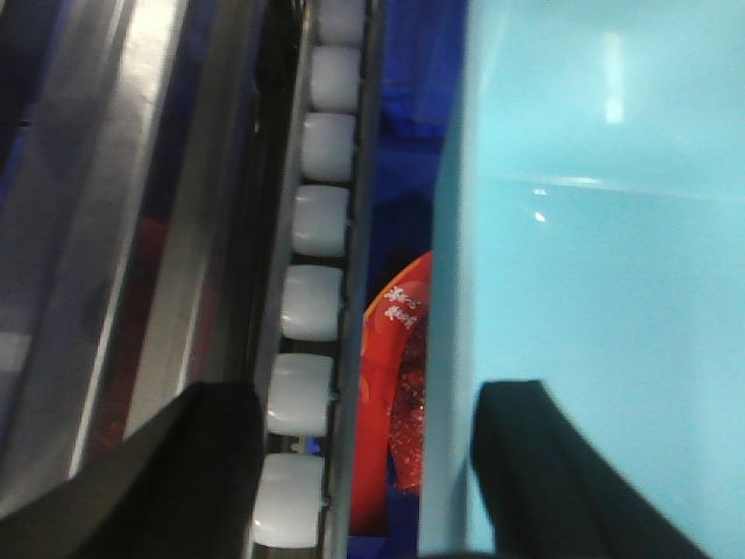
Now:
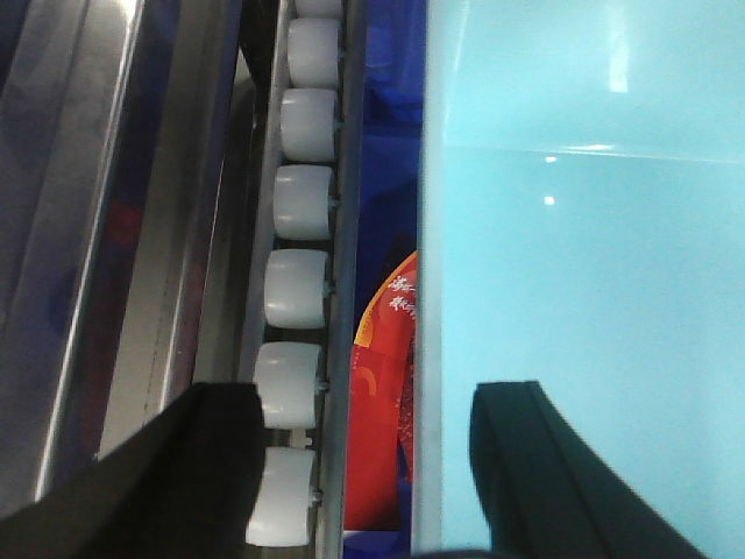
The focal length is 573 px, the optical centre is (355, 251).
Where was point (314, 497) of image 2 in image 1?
[323, 502]
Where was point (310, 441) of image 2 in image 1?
[317, 449]
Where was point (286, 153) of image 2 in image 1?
[306, 173]
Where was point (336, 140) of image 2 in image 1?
[354, 162]
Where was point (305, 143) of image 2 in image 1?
[324, 165]
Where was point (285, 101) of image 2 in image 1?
[307, 124]
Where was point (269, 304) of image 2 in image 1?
[285, 317]
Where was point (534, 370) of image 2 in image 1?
hidden
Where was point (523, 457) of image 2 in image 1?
on the gripper
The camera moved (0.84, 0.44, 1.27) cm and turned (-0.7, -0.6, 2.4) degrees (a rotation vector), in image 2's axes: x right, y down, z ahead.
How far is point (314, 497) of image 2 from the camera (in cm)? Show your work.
In image 1: (323, 502)
Lens distortion: small
With the camera's turn undone = (323, 502) rotated by (0.7, 0.6, -2.4) degrees = (339, 495)
Disparity in x = 339 - 314 = 25 px
Pixels from centre = 339 - 355 = -16 px
Depth = (focal length * move right - pixels from centre * move ahead) / disparity = (573 * 0.84 - (-16) * 1.27) / 25 = (481.32 - (-20.32)) / 25 = 501.64 / 25 = 20.1 cm
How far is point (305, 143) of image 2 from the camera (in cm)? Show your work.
In image 1: (324, 165)
Lens distortion: small
With the camera's turn undone = (324, 165) rotated by (0.7, 0.6, -2.4) degrees = (326, 159)
Disparity in x = 326 - 305 = 21 px
Pixels from centre = 326 - 355 = -29 px
Depth = (focal length * move right - pixels from centre * move ahead) / disparity = (573 * 0.84 - (-29) * 1.27) / 21 = (481.32 - (-36.83)) / 21 = 518.15 / 21 = 24.7 cm
